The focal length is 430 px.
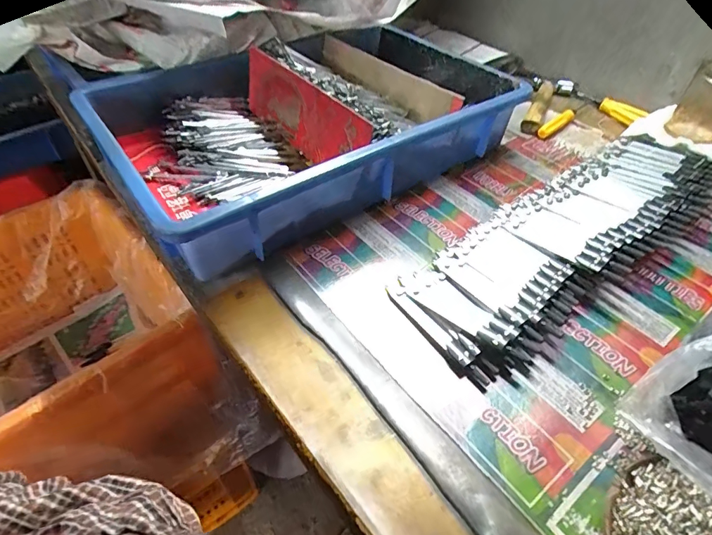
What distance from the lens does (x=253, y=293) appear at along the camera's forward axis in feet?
1.206

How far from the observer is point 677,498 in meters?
0.238

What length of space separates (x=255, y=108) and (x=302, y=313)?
0.312 meters

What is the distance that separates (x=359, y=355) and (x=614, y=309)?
0.221m

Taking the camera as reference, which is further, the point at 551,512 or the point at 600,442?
the point at 600,442

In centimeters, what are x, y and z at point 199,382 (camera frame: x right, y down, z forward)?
(-21.3, 15.6, 58.4)

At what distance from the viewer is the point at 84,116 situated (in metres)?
0.420

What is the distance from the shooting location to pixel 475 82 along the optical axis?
525 mm

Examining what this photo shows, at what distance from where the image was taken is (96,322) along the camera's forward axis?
0.764 meters

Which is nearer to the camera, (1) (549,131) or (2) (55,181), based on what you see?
(1) (549,131)

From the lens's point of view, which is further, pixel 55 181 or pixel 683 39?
pixel 55 181

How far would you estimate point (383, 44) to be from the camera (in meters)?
0.628

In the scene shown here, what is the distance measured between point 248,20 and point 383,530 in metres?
0.522

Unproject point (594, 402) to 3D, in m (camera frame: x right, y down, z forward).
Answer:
(0.171, 0.096, 0.306)

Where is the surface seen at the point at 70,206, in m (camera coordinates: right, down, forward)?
(-0.413, -0.088, 0.620)

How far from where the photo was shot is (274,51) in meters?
0.527

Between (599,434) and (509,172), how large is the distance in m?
0.309

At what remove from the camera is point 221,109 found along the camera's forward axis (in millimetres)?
526

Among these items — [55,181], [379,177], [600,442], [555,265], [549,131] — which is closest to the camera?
[600,442]

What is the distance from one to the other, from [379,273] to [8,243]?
594 millimetres

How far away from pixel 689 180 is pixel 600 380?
0.269m

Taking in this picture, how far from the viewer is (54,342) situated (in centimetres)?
73.1

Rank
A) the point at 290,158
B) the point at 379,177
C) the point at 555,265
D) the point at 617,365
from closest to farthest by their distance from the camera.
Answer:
1. the point at 617,365
2. the point at 555,265
3. the point at 379,177
4. the point at 290,158
